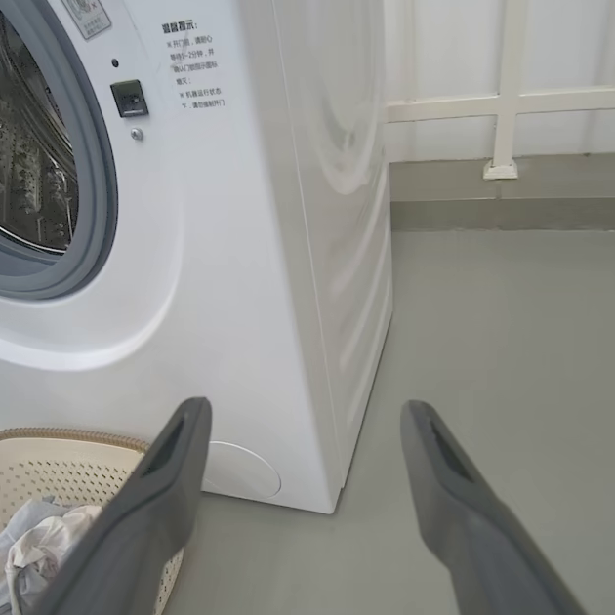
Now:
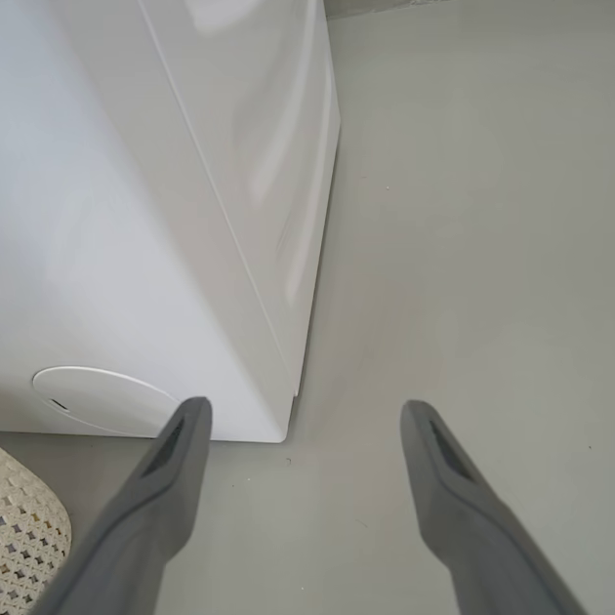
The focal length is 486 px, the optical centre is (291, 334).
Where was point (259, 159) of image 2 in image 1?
[345, 344]
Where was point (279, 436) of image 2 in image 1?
[330, 509]
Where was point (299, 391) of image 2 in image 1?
[344, 485]
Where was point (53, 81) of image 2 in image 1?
[288, 327]
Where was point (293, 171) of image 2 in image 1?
[360, 347]
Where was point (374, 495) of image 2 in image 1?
[386, 559]
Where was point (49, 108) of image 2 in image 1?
[282, 334]
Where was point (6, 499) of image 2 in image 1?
hidden
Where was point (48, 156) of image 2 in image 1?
[272, 348]
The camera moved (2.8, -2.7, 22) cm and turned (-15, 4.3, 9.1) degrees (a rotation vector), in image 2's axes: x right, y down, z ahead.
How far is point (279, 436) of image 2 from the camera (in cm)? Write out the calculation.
Same point in image 1: (330, 509)
Lens distortion: small
Without the rotation = (330, 509) rotated by (15, -4.3, -9.1) degrees = (308, 370)
Shift in y = 370 - 436 = -66 px
Pixels from centre = 370 - 334 = 36 px
Depth = (focal length * move down - pixels from centre * move ahead) / shift = (486 * (-2.7) - 36 * 22) / (-66) = (-1312.2 - 792) / (-66) = -2104.2 / (-66) = 31.9 cm
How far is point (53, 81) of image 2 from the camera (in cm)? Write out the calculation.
Same point in image 1: (288, 327)
Lens distortion: small
Without the rotation = (288, 327) rotated by (15, -4.3, -9.1) degrees = (239, 200)
Shift in x = 239 - 53 = 186 px
Pixels from centre = 239 - 291 = -52 px
Depth = (focal length * move right - pixels from centre * move ahead) / shift = (486 * 2.8 - (-52) * 22) / 186 = (1360.8 - (-1144)) / 186 = 2504.8 / 186 = 13.5 cm
